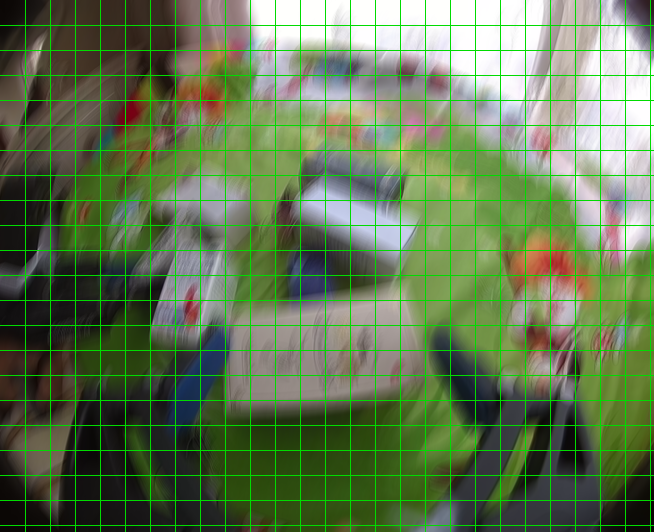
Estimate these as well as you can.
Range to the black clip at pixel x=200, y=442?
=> 11.0 centimetres
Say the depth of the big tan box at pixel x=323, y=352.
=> 10.9 centimetres
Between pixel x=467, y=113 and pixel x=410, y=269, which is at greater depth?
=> pixel x=467, y=113
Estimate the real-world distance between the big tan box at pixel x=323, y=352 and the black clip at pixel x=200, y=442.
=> 10.9 centimetres
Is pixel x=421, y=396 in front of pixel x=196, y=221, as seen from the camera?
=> yes
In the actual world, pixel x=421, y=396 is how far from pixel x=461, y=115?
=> 37.2 centimetres
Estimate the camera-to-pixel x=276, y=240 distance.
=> 20.8 centimetres
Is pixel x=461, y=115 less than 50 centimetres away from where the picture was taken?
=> yes
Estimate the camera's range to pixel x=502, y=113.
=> 28.1 centimetres
